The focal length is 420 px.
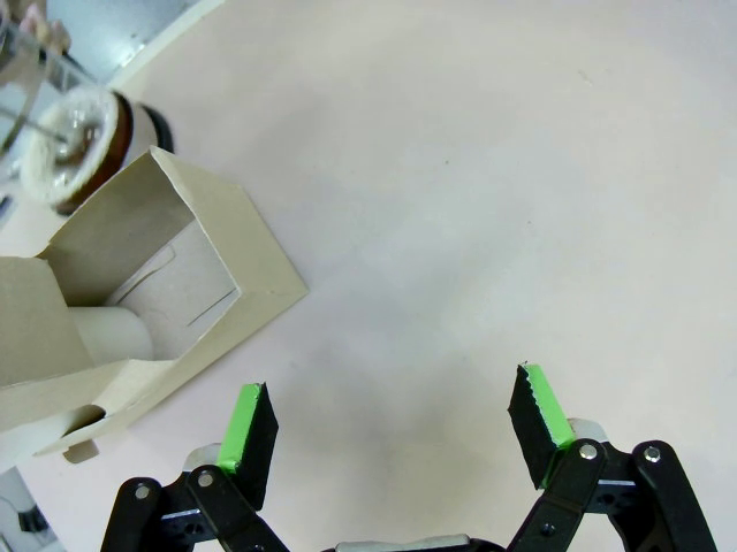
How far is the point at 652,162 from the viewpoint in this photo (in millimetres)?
219

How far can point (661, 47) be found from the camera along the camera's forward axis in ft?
0.72

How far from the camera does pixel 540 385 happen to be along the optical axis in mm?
117

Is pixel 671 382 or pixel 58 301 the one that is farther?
pixel 671 382

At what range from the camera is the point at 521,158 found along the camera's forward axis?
0.23m

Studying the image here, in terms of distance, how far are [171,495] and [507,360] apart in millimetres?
190

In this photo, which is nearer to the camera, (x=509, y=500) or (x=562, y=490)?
(x=562, y=490)

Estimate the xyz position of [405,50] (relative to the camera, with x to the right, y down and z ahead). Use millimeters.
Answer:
(25, -153, 246)

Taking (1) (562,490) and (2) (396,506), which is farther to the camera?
(2) (396,506)

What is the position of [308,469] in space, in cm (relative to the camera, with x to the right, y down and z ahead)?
(-3.8, 11.7, 24.1)

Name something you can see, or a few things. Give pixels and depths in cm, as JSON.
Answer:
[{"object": "carrier", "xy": [230, 243], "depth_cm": 17.5}]

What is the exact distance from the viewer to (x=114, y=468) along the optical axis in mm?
263

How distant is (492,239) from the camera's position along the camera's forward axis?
233mm

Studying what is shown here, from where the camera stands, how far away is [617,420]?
0.21 meters

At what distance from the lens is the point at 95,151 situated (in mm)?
180

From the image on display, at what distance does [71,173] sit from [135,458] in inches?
8.20

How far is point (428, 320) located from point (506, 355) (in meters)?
0.05

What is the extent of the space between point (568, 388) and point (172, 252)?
0.27 m
